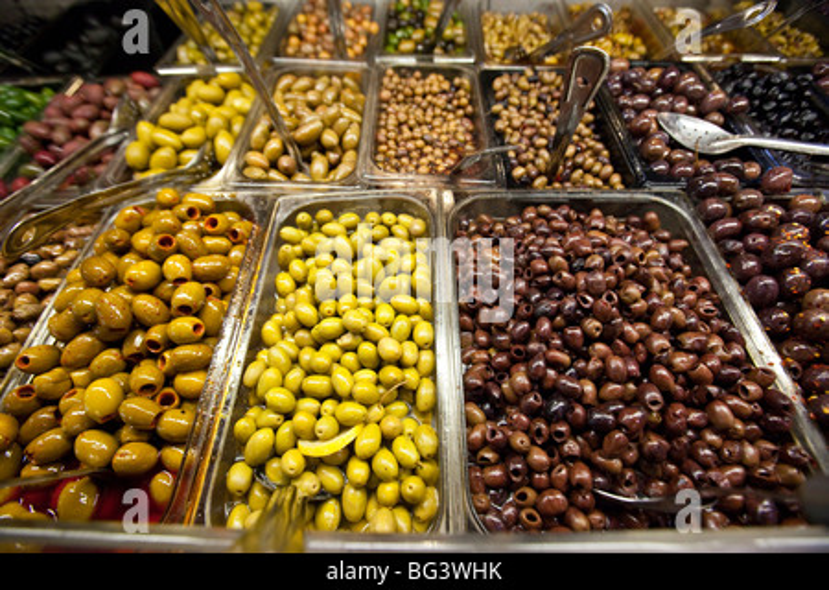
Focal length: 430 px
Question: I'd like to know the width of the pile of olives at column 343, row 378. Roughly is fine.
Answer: I'd estimate 0.16 m.

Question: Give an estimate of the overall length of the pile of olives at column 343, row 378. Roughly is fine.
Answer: I'd say 0.26 m.

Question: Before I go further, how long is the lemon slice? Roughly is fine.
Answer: around 0.05 m

